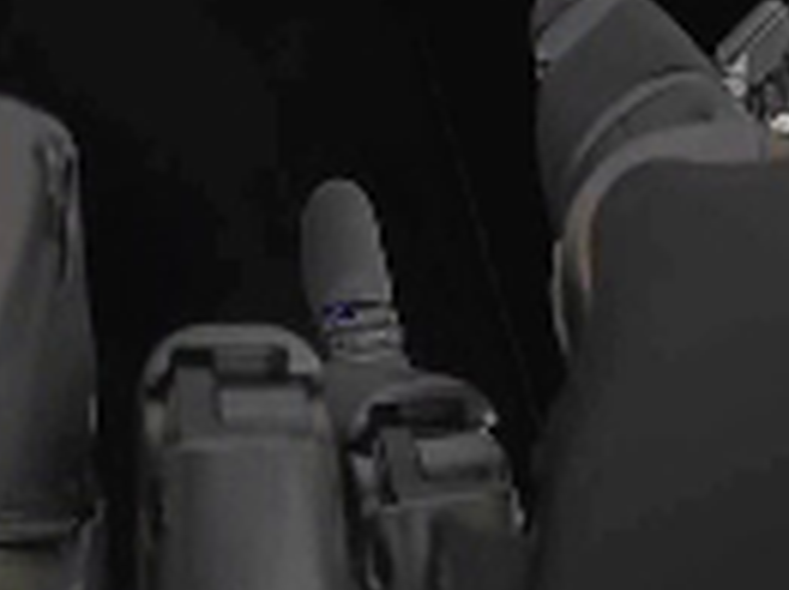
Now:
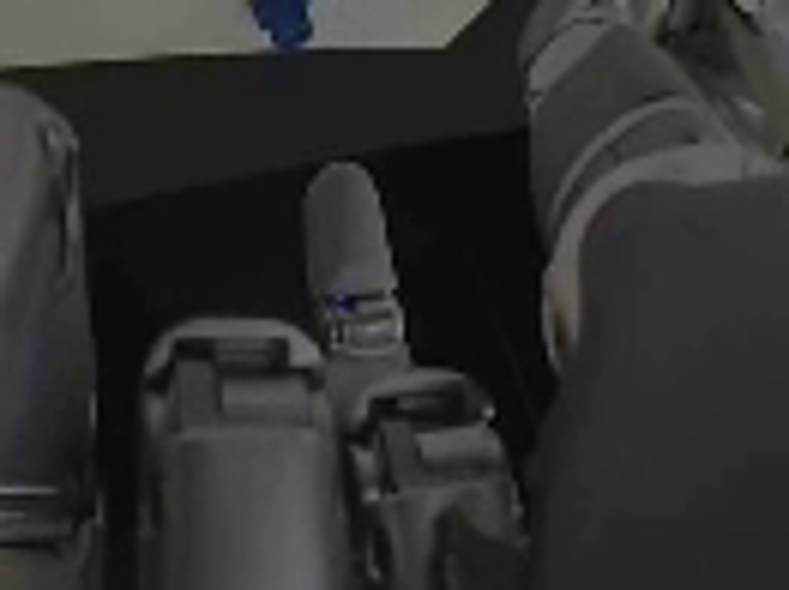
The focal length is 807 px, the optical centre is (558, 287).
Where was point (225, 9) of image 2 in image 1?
out of view
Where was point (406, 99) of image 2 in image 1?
out of view
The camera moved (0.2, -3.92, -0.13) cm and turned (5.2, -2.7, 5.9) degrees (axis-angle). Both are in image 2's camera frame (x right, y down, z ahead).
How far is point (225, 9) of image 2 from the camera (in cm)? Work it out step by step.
Same point in image 1: out of view, so can't triangulate
Estimated depth ≈ 28.8 cm
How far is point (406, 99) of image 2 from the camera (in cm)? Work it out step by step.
Same point in image 1: out of view, so can't triangulate
Estimated depth ≈ 49.7 cm
